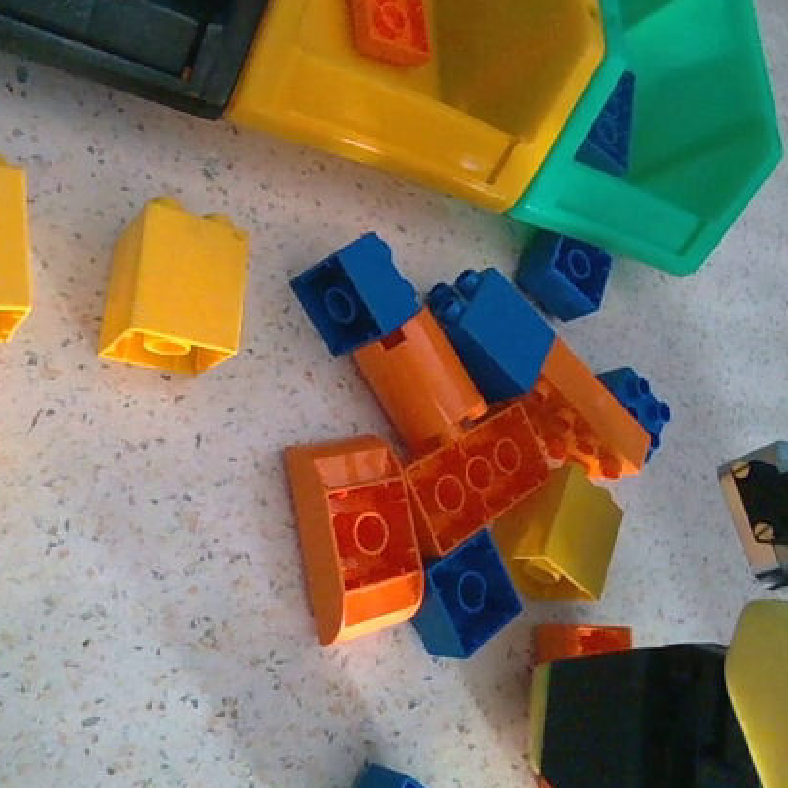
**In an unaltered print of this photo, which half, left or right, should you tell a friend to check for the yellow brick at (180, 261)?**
Left

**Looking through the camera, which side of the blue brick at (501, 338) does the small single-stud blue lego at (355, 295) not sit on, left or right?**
Right

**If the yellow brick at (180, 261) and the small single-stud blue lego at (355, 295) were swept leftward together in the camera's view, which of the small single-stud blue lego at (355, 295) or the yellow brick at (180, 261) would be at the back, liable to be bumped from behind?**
The small single-stud blue lego

